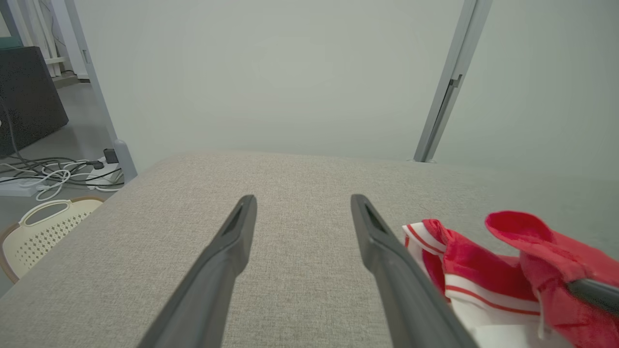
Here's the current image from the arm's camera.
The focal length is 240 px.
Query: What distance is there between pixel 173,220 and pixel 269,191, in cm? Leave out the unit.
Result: 12.6
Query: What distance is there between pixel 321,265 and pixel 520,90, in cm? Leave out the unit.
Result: 80.8
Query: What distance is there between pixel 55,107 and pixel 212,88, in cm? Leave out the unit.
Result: 139.9
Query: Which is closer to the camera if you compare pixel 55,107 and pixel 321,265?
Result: pixel 321,265
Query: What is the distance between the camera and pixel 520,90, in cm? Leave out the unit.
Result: 65.4
